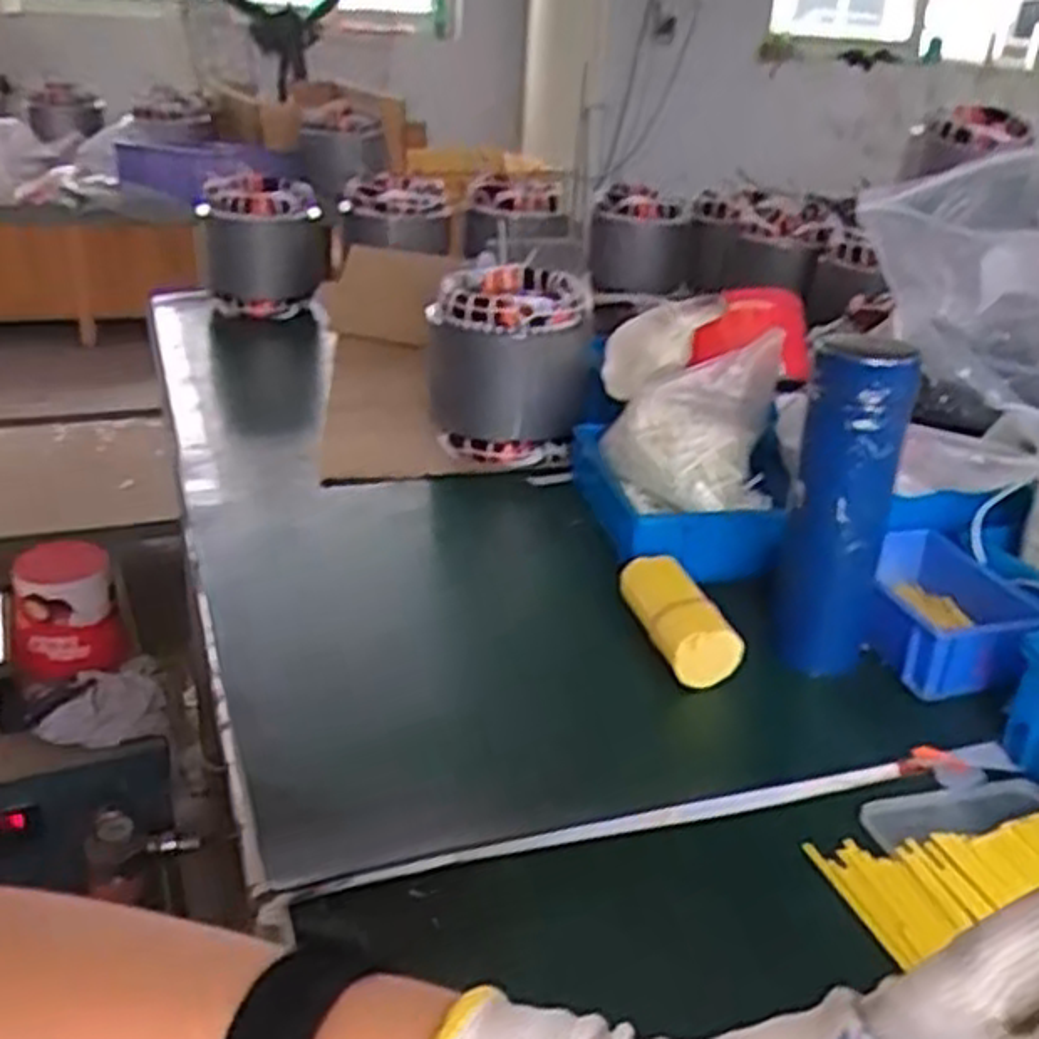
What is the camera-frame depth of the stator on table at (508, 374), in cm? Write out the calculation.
Opposite edges: (511, 262), (512, 461)
Actual size parallel to the image plane ≈ 19.7 cm
Size in pixels = √((512 - 511)² + (461 - 262)²) = 199 px
Focal length ≈ 1050 px
Depth = focal length · actual size / size in pixels = 1050 · 19.7 / 199 = 103.9 cm
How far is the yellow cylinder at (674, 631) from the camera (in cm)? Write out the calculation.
Opposite edges: (638, 557), (723, 682)
Actual size parallel to the image plane ≈ 10.4 cm
Size in pixels = √((723 - 638)² + (682 - 557)²) = 151 px
Depth = focal length · actual size / size in pixels = 1050 · 10.4 / 151 = 72.3 cm
